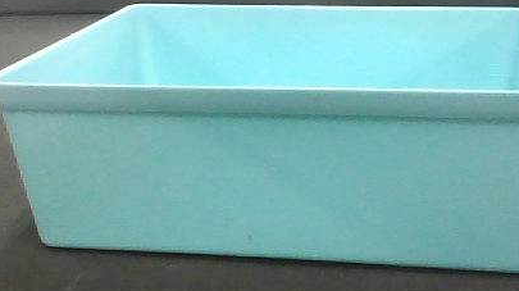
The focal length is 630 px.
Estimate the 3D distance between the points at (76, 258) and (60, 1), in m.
0.85
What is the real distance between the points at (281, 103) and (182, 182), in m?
0.07
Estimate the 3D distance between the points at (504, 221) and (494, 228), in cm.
0.6
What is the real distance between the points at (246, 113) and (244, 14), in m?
0.24
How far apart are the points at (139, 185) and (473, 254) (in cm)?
17.9
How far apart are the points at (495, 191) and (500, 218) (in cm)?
1.5
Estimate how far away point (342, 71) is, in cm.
52.3
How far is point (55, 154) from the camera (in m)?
0.33
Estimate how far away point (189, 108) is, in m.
0.31
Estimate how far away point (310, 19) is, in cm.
51.6
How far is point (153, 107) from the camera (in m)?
0.31
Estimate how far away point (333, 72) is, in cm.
52.6
